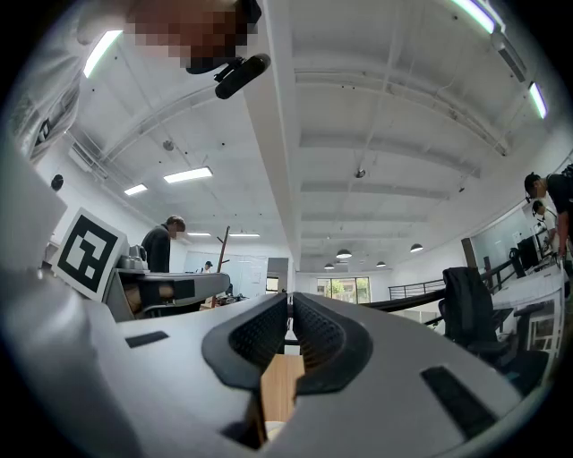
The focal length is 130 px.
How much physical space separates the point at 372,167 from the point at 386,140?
2.495ft

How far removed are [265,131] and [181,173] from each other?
2169 millimetres

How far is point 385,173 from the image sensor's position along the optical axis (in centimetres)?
284.5

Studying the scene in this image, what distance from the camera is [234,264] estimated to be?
563.3 cm

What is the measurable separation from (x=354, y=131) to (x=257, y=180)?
2530 mm

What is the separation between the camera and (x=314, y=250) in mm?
6760

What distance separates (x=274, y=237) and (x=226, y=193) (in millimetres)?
2866

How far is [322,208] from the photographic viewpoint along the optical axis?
14.506 ft

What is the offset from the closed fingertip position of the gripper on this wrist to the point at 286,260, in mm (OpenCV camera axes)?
(-94, 1351, 5516)

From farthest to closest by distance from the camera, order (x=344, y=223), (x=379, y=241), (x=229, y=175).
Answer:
1. (x=379, y=241)
2. (x=344, y=223)
3. (x=229, y=175)

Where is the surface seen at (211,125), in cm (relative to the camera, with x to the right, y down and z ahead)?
(-146.7, -193.0, 200.6)

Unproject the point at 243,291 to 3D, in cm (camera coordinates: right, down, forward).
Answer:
(-191.1, 263.6, 515.7)

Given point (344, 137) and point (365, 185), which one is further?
point (365, 185)

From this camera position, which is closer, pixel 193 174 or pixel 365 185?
pixel 193 174

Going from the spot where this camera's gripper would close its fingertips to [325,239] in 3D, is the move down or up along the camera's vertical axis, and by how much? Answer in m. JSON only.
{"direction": "down", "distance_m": 0.467}

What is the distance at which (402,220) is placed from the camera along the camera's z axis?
4.395 meters

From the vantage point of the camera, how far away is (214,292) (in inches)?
5.19

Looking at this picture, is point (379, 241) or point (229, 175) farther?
point (379, 241)

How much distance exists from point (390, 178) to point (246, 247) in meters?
5.855

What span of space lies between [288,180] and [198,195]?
409.7 centimetres

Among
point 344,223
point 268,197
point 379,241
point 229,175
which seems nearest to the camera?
point 229,175

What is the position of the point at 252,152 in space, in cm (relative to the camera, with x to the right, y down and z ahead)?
(-78.5, -162.1, 266.3)

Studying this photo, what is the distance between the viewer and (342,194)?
3.714 meters

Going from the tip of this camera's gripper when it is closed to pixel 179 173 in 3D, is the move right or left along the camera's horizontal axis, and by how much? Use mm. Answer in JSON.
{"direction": "left", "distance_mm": 2047}

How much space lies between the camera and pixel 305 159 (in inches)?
110.02

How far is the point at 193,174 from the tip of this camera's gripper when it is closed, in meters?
2.803

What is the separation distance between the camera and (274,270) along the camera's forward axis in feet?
18.025
